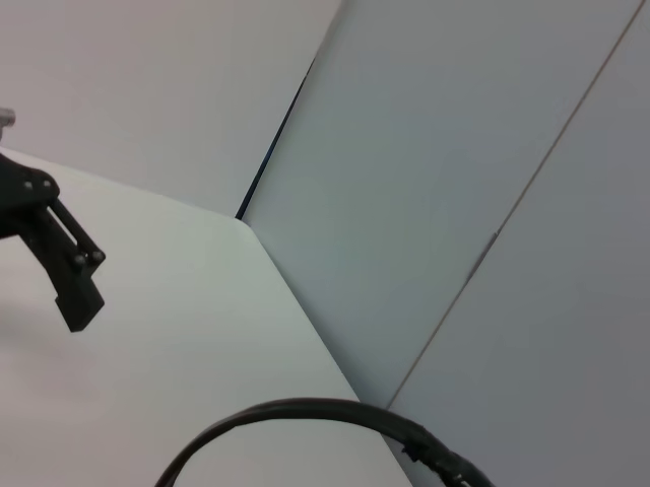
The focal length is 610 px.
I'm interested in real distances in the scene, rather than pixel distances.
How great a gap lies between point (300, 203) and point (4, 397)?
0.443 m

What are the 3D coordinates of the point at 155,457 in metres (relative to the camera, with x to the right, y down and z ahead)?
(-0.112, 0.135, 0.394)

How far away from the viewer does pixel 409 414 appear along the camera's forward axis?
54.7 centimetres

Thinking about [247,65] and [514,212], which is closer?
[514,212]

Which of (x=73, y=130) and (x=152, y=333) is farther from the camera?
(x=73, y=130)

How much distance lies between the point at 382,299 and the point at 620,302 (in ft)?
0.783

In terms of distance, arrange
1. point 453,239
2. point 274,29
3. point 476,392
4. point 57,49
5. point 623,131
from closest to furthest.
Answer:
point 623,131 < point 476,392 < point 453,239 < point 57,49 < point 274,29

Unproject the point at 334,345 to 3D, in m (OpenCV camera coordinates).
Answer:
(0.003, 0.107, 0.651)

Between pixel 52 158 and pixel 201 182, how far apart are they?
0.179 m

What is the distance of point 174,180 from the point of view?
2.614 feet

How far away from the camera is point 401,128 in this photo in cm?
63.7

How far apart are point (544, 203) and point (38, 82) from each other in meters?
0.542

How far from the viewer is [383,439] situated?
21.26 inches

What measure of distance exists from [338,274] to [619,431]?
33.8 cm

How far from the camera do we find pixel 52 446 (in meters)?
0.361

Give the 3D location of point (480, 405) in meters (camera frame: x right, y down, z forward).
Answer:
(0.118, 0.127, 0.488)

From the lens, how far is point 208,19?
71.4cm

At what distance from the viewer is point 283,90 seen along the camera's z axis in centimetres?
79.6

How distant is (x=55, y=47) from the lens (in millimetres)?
665

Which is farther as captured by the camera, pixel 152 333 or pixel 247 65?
pixel 247 65

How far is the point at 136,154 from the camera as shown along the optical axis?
0.760 m

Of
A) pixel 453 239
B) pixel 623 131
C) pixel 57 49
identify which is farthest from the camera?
pixel 57 49

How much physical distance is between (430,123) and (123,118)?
36.7 cm
